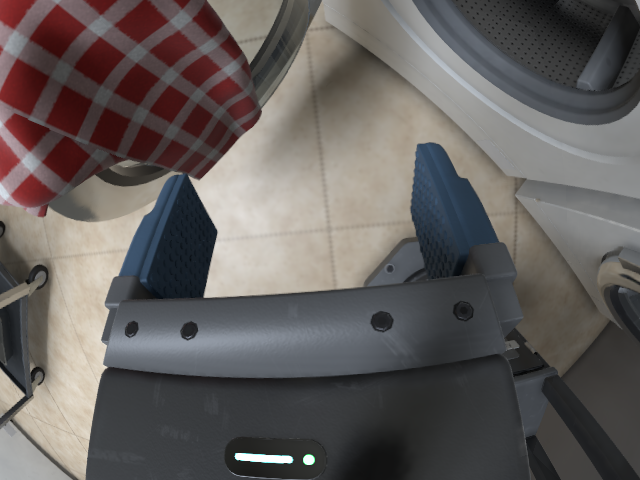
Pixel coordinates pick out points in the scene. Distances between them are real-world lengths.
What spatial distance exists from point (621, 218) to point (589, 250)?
0.224 m

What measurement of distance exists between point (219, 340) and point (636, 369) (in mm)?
1220

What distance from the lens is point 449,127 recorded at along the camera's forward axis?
0.699 meters

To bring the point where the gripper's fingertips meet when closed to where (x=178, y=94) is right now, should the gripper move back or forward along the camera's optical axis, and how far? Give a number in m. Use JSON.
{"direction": "forward", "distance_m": 0.064}

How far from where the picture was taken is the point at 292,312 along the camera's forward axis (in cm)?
6.7

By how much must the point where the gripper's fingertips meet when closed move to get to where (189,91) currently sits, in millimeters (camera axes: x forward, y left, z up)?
(70, 89, 88)

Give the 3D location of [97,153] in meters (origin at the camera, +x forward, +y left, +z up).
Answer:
(0.159, 0.140, 0.054)

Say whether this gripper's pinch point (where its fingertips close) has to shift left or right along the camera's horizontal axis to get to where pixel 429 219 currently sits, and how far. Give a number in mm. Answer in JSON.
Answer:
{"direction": "right", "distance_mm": 45}

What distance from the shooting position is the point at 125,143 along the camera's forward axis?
0.578 ft

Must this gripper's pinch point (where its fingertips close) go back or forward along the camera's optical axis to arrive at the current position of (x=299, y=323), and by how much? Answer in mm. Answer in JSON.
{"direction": "back", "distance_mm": 65}

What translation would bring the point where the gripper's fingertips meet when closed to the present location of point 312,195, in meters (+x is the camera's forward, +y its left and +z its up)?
(0.634, 0.012, 0.088)

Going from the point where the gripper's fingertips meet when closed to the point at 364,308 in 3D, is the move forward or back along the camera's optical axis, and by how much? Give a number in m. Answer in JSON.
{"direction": "back", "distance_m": 0.065}

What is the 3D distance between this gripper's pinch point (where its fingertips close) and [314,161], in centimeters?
63.6

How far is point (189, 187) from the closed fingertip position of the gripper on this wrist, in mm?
48

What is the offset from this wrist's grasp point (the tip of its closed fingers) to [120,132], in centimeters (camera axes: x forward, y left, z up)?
(3.9, 12.3, 4.9)

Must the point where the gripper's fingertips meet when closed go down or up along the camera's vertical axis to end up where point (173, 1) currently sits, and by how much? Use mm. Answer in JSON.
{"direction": "up", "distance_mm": 112}

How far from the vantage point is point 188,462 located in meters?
0.047

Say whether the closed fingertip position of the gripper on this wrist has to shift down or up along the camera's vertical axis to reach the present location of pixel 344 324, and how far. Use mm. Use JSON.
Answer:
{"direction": "down", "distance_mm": 38}

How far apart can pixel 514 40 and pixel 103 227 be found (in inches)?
46.29

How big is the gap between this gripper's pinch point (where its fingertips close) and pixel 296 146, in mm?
643
